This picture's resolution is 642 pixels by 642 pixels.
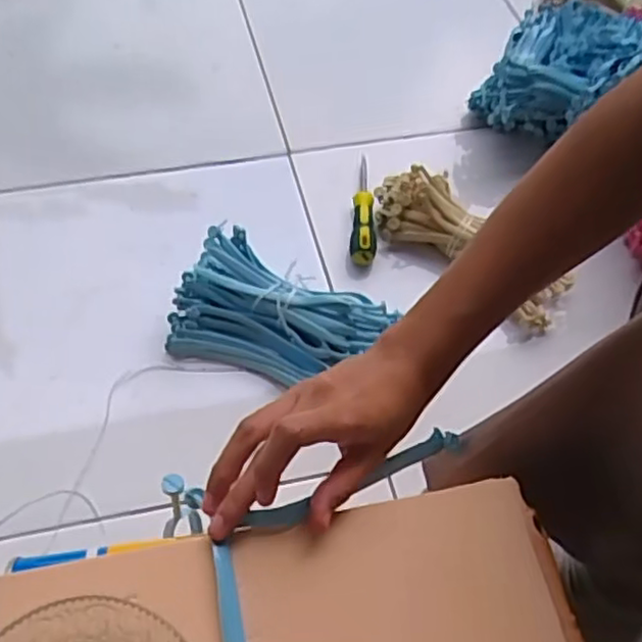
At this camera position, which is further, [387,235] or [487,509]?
[387,235]

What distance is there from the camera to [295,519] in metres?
0.352

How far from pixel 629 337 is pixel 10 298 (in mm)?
561

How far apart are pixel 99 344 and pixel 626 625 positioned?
514 millimetres

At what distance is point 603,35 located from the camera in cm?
80.7

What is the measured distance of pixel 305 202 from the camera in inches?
31.08

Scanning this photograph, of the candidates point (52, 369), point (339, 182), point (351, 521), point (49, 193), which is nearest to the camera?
point (351, 521)

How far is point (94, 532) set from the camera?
574mm

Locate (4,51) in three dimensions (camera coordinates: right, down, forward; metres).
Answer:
(-0.511, -0.434, 1.044)

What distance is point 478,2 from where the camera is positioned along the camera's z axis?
120.5cm

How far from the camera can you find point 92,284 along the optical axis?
2.243ft

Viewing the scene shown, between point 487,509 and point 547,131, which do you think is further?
point 547,131

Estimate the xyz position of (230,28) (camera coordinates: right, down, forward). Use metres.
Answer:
(-0.145, -0.458, 1.040)

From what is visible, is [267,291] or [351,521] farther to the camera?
[267,291]

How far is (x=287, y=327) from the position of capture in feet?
2.155

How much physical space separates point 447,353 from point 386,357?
36 mm

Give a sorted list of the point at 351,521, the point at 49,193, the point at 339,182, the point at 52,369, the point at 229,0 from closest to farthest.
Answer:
the point at 351,521
the point at 52,369
the point at 49,193
the point at 339,182
the point at 229,0

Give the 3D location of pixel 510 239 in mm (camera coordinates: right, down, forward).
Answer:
(102, -45, 377)

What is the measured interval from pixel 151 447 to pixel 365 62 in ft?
2.785

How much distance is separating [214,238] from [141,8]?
0.523 meters

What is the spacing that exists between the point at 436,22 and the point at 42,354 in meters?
0.919

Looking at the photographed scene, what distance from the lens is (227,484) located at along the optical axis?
0.350 metres

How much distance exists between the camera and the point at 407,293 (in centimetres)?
80.9
